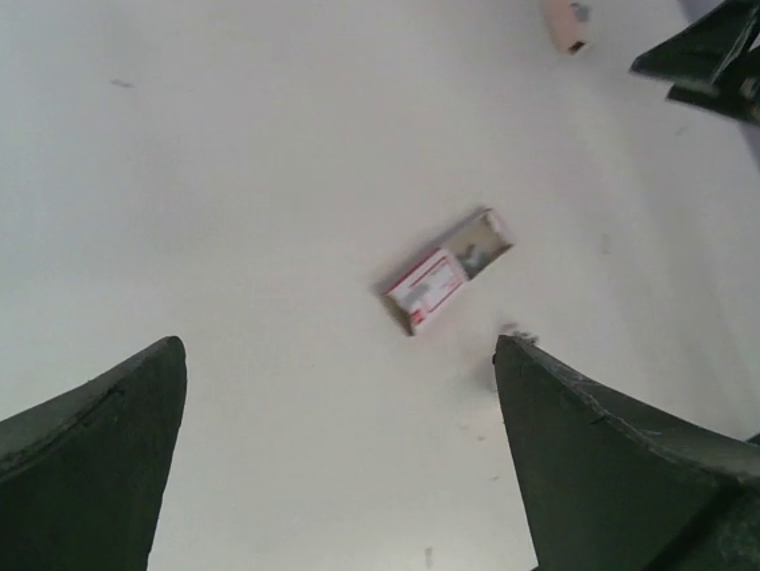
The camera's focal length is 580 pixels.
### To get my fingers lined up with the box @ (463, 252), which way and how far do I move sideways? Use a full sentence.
Taken left-right from the claw, the box @ (463, 252) is located 0.097 metres to the right.

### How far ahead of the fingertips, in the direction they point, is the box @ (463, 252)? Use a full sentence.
The approach depth from the fingertips to the box @ (463, 252) is about 0.235 metres.

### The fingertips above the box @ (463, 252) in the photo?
No.

